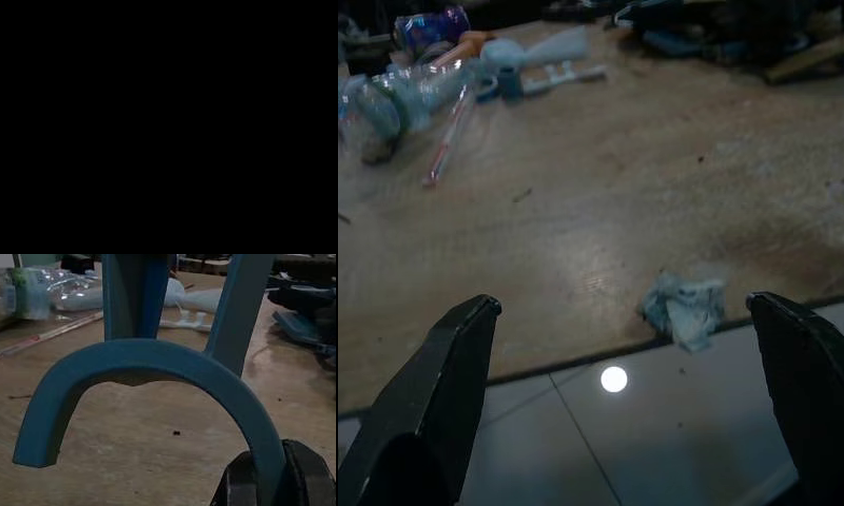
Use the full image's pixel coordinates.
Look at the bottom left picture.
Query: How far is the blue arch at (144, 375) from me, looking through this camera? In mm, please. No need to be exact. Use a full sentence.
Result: The blue arch at (144, 375) lies at roughly 104 mm from the camera.
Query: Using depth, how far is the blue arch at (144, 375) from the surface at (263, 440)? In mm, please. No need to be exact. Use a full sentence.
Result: Measured in 3D, the distance from the blue arch at (144, 375) to the surface at (263, 440) is 31 mm.
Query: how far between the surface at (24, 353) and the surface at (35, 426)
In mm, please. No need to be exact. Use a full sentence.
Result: The actual distance between the surface at (24, 353) and the surface at (35, 426) is close to 430 mm.
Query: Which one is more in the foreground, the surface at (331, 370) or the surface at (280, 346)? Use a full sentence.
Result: When the surface at (331, 370) and the surface at (280, 346) are compared by distance to the camera, the closer is the surface at (331, 370).
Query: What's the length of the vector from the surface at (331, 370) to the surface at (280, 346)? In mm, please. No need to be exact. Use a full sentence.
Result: The actual distance between the surface at (331, 370) and the surface at (280, 346) is close to 85 mm.
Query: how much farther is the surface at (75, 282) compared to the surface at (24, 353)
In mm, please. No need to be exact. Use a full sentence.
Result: Depth-wise, the surface at (75, 282) exceeds the surface at (24, 353) by 105 mm.
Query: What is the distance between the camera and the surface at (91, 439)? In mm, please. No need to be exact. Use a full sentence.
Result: From where the picture was taken, the surface at (91, 439) is about 343 mm away.
